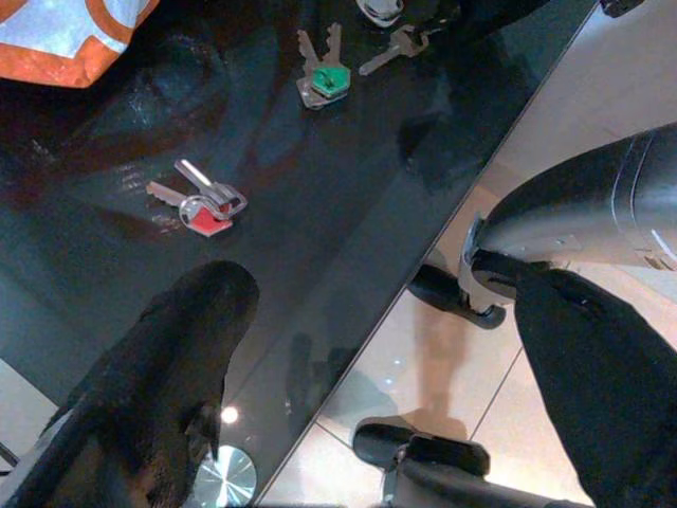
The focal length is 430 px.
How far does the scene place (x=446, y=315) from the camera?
2.582 feet

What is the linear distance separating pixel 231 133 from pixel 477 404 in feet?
2.253

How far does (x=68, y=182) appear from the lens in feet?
0.748

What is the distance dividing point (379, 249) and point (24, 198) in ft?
0.623

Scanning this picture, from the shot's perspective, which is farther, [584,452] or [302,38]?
[302,38]

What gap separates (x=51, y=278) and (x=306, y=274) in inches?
5.11

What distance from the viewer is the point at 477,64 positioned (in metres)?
0.257

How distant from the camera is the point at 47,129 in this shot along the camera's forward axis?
9.19 inches

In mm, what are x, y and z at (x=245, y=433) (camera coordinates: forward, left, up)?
(207, 47, -86)

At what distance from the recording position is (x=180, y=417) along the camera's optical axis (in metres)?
0.066

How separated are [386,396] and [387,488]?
1.065 feet

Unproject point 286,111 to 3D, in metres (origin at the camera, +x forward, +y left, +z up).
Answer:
(0.242, 0.032, 0.081)

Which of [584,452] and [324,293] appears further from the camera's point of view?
[324,293]

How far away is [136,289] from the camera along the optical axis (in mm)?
218

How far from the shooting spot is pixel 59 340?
211 mm

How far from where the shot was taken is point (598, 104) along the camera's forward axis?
58.1 cm

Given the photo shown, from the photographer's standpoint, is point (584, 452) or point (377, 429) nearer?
point (584, 452)

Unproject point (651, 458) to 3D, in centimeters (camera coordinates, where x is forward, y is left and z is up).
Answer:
(6.1, -4.4, -2.9)

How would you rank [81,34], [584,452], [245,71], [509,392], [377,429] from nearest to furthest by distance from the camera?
[584,452] → [81,34] → [245,71] → [377,429] → [509,392]

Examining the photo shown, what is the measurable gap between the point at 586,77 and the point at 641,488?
2.047 feet

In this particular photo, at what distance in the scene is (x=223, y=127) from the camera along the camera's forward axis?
0.782 feet

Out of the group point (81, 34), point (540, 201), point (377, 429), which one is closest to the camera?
point (81, 34)

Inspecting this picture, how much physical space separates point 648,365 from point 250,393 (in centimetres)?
18.1
